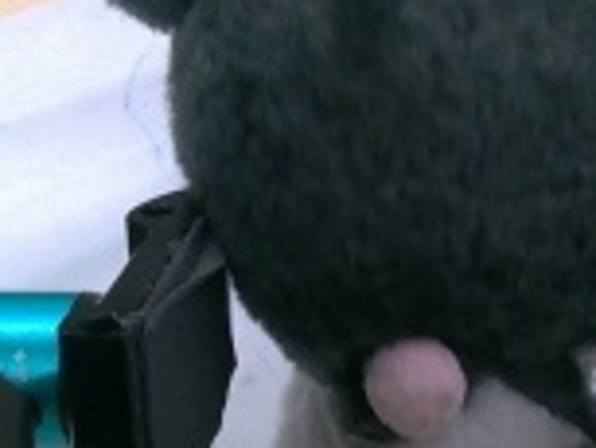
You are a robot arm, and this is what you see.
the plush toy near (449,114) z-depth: 3.1 inches
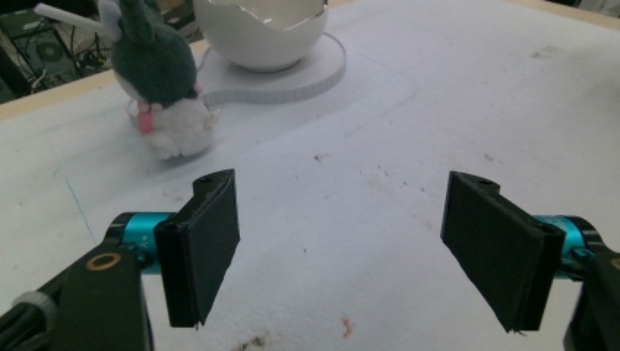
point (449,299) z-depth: 7.4 inches
